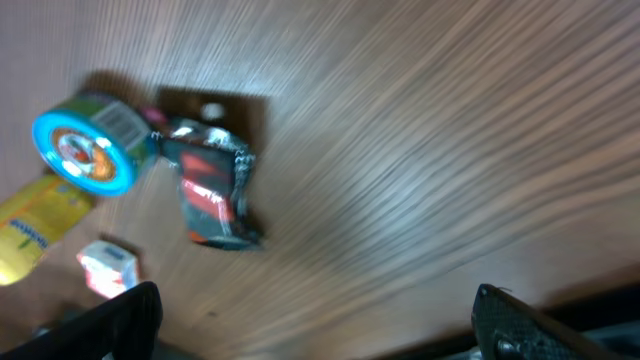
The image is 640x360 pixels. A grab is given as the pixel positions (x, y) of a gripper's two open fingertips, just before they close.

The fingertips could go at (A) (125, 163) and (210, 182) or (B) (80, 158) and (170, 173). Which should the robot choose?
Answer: B

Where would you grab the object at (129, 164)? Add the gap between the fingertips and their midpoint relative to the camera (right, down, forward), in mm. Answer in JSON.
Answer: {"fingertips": [[109, 88], [148, 184]], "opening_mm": 86, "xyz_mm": [-140, -28, 243]}

